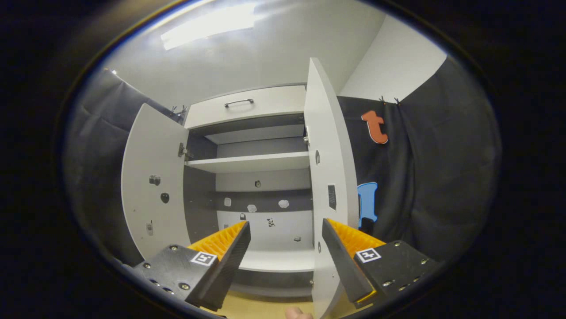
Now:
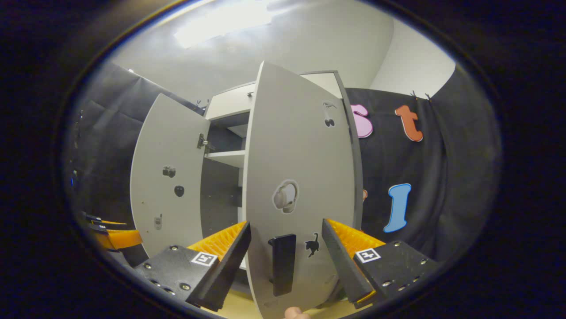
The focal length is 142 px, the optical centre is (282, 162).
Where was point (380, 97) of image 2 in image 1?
[349, 103]
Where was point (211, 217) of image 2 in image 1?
[194, 222]
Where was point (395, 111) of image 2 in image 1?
[361, 117]
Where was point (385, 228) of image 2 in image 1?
hidden
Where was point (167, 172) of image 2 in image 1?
[153, 180]
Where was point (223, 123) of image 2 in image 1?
[201, 132]
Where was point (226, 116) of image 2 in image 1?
[205, 126]
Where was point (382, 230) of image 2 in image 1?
hidden
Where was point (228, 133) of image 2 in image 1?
[205, 141]
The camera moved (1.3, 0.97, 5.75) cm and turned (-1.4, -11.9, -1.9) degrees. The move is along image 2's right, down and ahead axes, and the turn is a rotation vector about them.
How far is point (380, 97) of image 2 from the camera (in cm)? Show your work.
Match in image 1: (349, 103)
Lens distortion: too large to triangulate
Depth ≈ 67.5 cm
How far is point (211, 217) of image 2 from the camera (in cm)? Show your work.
Match in image 1: (194, 222)
Lens distortion: too large to triangulate
Depth ≈ 48.8 cm
